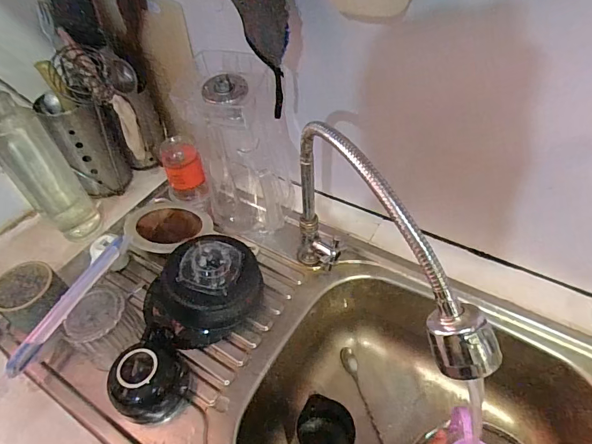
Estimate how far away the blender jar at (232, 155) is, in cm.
61.5
